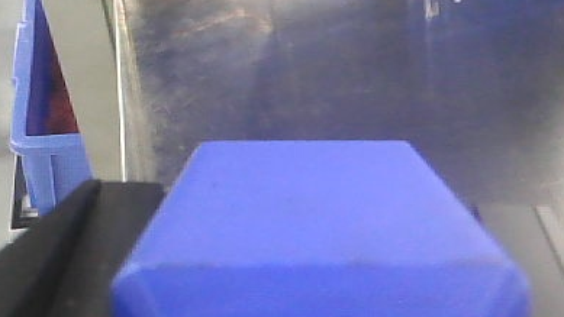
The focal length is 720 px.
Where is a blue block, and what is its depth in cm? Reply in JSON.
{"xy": [312, 290], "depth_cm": 7.3}
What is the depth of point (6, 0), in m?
1.69
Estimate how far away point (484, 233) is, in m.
0.09
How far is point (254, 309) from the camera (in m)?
0.07
